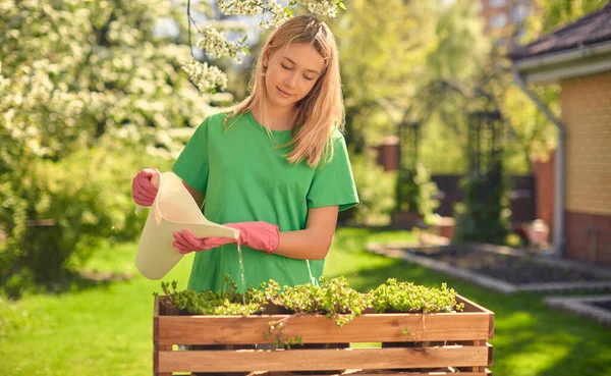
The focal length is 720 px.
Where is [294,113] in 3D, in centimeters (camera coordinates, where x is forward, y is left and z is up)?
(253, 4, 26)

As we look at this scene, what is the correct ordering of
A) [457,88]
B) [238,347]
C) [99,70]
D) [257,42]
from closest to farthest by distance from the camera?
[238,347]
[99,70]
[457,88]
[257,42]

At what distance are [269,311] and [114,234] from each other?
6.82 meters

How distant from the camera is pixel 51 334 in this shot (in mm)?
6121

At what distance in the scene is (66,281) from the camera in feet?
27.2

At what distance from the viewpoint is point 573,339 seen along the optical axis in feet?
19.5

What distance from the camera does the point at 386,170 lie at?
72.0 feet

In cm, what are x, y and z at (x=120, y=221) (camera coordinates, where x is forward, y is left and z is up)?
(796, 205, -37)

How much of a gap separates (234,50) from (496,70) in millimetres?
27432

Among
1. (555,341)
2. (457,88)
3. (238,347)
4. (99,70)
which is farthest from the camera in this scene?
(457,88)

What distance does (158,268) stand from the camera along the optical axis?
2295 mm

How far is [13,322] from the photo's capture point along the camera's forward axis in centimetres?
636

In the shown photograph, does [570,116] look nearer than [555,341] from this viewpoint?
No

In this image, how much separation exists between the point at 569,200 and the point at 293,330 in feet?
29.2

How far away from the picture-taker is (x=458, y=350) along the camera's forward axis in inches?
82.0

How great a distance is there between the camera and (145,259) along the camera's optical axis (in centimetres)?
227

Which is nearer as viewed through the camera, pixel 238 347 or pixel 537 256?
pixel 238 347

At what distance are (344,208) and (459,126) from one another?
22.6 metres

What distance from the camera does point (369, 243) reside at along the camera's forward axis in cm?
1262

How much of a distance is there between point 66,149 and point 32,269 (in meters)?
1.67

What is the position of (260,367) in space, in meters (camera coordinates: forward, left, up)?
(1.98, 0.12, -0.49)

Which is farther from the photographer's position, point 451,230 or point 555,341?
point 451,230

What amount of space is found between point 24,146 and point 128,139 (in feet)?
8.43
